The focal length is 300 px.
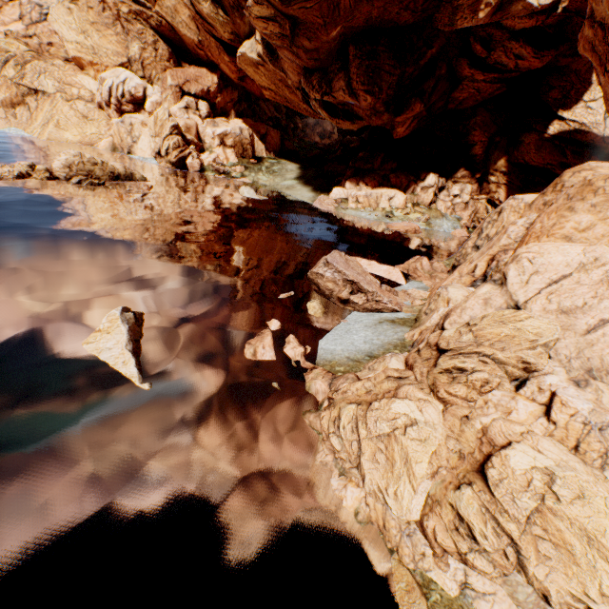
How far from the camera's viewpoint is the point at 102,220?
21.5 meters

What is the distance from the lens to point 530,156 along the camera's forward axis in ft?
132

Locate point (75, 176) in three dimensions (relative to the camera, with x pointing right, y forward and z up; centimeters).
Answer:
(-2259, 3006, 1264)

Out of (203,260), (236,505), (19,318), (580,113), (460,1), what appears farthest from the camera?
(580,113)

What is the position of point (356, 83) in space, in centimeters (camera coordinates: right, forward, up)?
(576, 3381, 2457)

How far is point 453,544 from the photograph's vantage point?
534 cm

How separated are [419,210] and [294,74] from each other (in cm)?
2437

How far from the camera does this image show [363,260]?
21.9 m

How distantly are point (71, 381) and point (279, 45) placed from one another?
4026 cm

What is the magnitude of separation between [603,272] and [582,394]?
9.36 feet

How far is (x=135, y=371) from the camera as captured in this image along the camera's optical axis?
924 centimetres

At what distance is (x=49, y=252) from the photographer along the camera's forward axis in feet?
51.3

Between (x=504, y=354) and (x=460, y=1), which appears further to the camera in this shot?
(x=460, y=1)

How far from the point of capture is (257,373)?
10.3 m

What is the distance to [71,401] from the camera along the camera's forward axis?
8.15 m

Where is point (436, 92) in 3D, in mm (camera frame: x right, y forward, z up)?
(15311, 35375, 24597)

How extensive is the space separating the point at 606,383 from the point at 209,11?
59382mm

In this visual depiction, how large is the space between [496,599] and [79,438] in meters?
9.18

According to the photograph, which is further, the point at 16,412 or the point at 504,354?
the point at 16,412

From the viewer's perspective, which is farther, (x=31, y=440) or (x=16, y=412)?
(x=16, y=412)

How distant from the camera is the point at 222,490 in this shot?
22.2 feet

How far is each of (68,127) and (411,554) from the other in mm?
78285

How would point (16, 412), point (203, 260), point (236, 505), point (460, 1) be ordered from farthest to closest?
1. point (460, 1)
2. point (203, 260)
3. point (16, 412)
4. point (236, 505)
